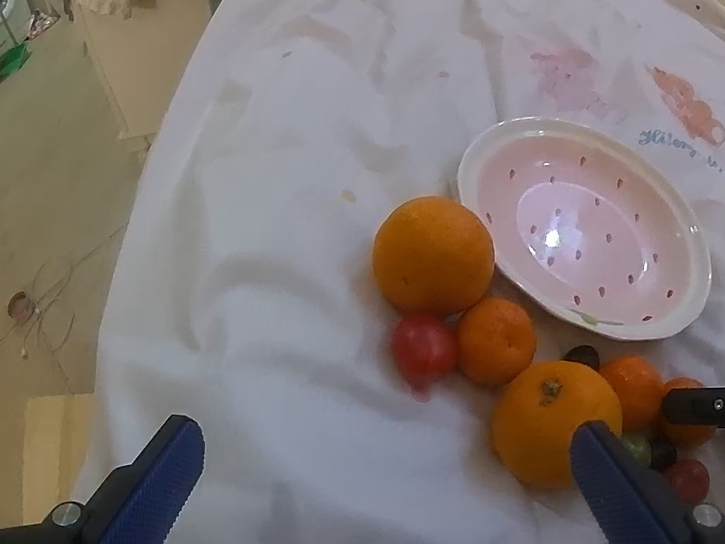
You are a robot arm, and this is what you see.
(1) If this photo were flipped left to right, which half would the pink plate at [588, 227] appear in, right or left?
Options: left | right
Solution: left
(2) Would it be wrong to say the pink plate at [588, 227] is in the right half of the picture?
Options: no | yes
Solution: no
